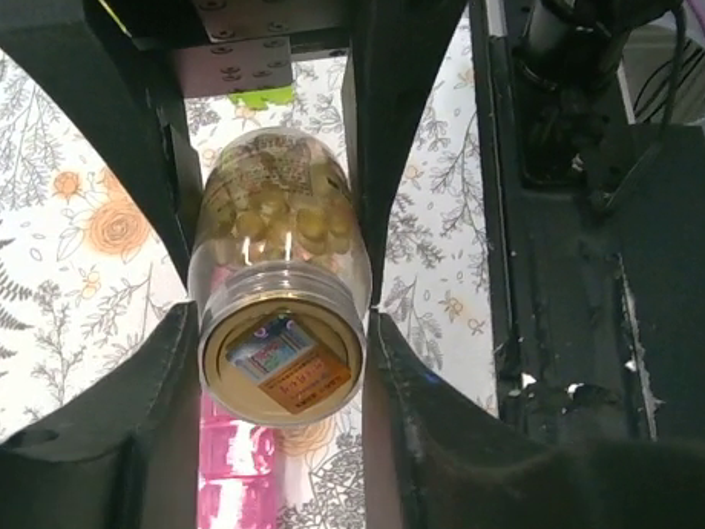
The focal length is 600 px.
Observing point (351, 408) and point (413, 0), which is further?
point (351, 408)

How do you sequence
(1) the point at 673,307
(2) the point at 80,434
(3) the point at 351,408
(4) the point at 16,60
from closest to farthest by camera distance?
1. (2) the point at 80,434
2. (4) the point at 16,60
3. (3) the point at 351,408
4. (1) the point at 673,307

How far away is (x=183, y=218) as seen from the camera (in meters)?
0.170

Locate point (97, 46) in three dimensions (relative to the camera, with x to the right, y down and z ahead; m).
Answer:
(-0.053, -0.045, 0.118)

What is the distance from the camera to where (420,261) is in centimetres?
36.9

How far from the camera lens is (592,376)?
0.341 metres

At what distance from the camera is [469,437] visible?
0.073 meters

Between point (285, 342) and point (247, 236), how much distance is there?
3.1cm

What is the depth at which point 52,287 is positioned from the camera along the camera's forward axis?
0.363m

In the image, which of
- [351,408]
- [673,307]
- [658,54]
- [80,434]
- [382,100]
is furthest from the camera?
[658,54]

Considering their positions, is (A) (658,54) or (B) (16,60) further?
(A) (658,54)

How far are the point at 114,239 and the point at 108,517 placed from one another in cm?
34.5

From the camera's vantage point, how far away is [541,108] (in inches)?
16.19

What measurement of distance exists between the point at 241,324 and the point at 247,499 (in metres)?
0.190

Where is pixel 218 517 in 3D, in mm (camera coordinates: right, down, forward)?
(-65, 122, 287)

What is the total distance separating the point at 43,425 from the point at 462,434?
0.053 m

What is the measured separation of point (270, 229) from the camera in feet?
0.493

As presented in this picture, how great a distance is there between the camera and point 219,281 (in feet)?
0.476

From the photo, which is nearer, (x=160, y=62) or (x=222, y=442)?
(x=160, y=62)

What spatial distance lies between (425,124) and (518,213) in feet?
0.288

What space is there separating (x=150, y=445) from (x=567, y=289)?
322mm

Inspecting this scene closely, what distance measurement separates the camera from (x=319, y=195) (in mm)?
166

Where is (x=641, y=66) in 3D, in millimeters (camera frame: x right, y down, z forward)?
(199, -137, 432)
